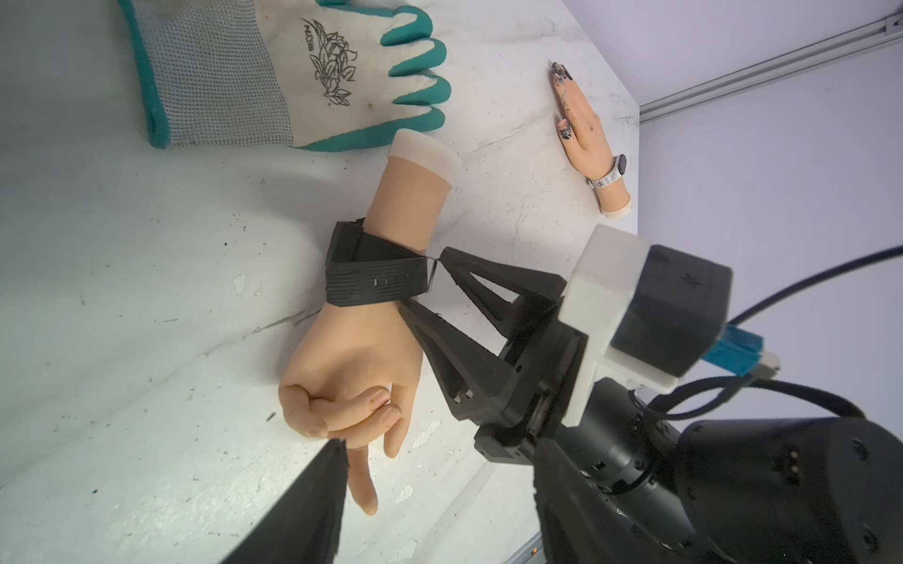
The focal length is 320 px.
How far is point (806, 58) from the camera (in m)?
0.573
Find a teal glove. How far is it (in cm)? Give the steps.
Position in the image: (312, 75)
Edges: (139, 75), (433, 75)
Apparent size = 433 - 139 = 294 px
Physical size: about 18.8 cm
Distance from the camera = focal length * physical size / apparent size = 320 * 18.8 / 294 = 20.5 cm
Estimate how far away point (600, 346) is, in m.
0.120
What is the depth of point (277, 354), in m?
0.207
